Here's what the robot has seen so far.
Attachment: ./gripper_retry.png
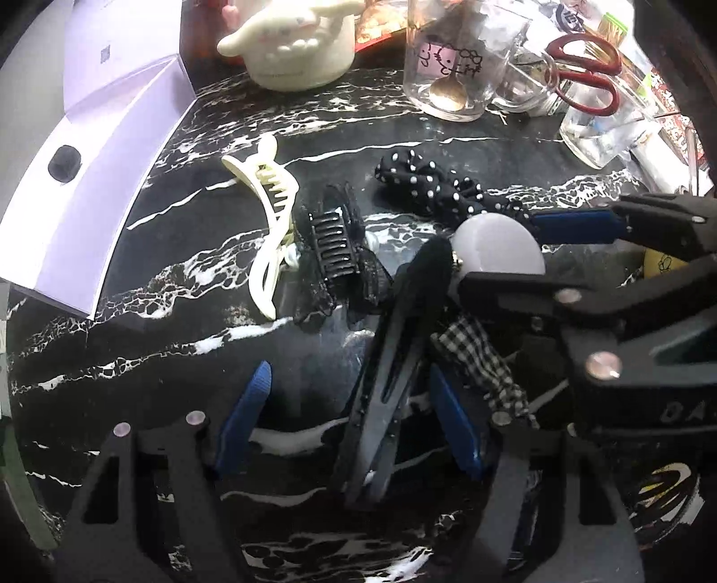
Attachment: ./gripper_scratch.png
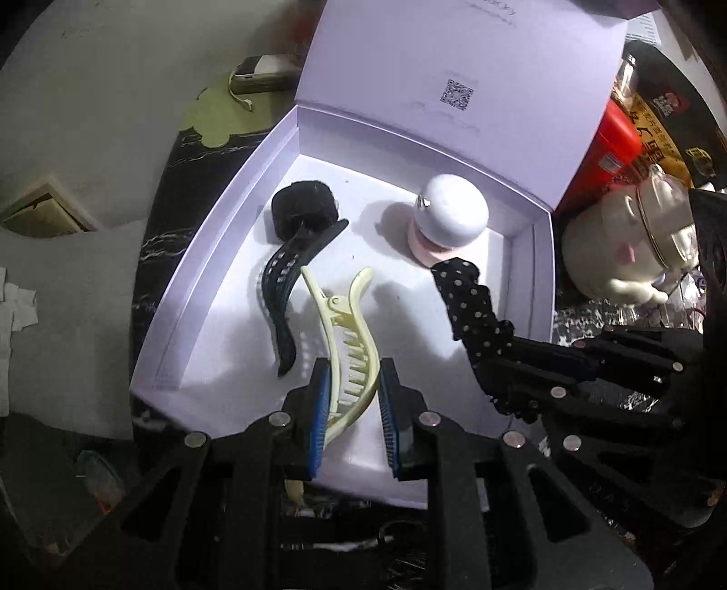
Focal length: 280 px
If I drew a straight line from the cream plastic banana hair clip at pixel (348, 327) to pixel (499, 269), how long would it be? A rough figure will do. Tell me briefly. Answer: Straight line: 166 mm.
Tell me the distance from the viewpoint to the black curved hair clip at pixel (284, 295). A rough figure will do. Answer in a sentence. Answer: The camera is 166 mm from the black curved hair clip at pixel (284, 295).
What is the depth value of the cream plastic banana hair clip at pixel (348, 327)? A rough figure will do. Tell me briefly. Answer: Close to 127 mm.
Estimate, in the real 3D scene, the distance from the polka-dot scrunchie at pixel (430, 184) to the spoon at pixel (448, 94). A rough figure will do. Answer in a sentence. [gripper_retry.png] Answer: I get 98 mm.
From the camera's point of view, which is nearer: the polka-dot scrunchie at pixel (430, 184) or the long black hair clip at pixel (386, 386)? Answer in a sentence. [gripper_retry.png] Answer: The long black hair clip sits closer.
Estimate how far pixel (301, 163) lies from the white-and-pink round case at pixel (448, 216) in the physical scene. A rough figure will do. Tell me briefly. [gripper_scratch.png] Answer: About 139 mm.
